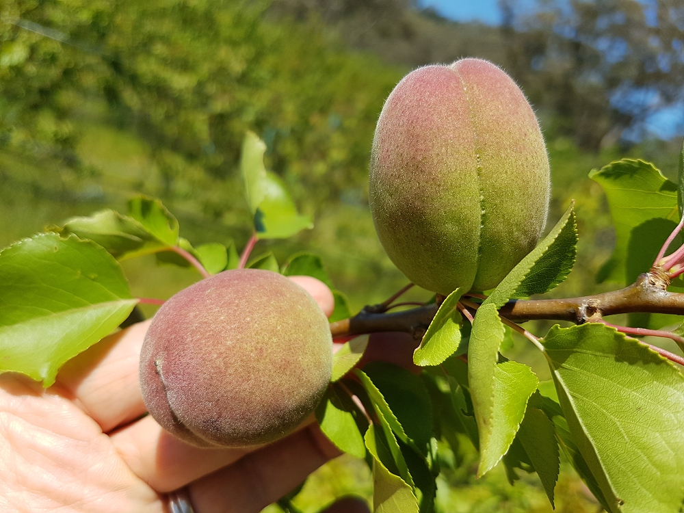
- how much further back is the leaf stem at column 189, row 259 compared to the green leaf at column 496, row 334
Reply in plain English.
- The leaf stem at column 189, row 259 sits 7.0 cm further back.
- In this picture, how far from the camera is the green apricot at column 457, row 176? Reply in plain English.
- Close to 13.4 cm.
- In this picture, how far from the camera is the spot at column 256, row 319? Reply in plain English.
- About 14.5 cm.
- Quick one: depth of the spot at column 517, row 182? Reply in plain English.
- Maybe 13.5 cm.
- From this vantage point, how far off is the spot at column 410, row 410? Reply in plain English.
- It's 15.9 cm away.
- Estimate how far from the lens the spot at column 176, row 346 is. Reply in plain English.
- It's 14.2 cm away.
